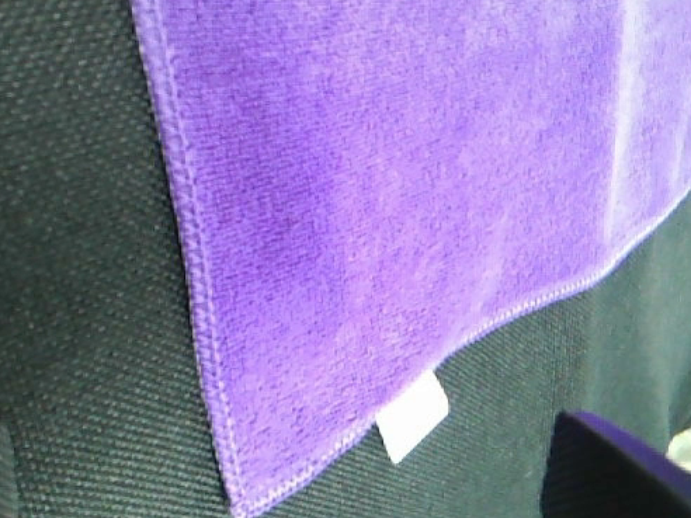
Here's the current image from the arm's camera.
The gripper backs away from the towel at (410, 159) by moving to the left.
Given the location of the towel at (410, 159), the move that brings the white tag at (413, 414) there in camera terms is 7 mm to the left, 68 mm up and 33 mm back.
